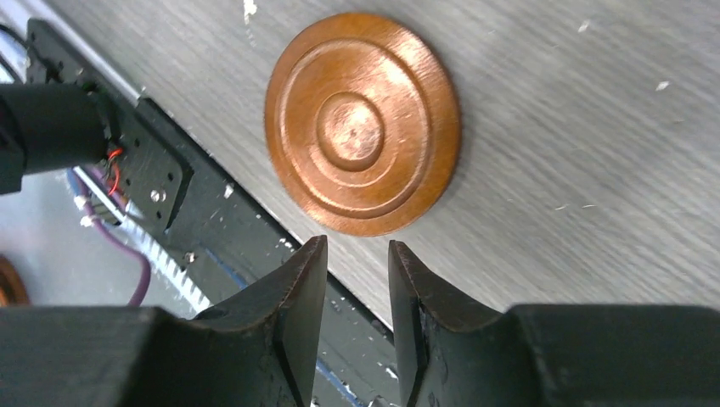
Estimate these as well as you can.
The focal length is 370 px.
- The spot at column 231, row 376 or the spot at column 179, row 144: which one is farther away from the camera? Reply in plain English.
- Seen from the camera, of the spot at column 231, row 376 and the spot at column 179, row 144 the further one is the spot at column 179, row 144.
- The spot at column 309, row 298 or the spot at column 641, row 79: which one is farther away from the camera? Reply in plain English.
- Between the spot at column 309, row 298 and the spot at column 641, row 79, the one lying at greater depth is the spot at column 641, row 79.
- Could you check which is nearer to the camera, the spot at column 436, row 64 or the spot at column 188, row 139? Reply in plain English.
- Of the spot at column 436, row 64 and the spot at column 188, row 139, the lower depth value goes to the spot at column 436, row 64.
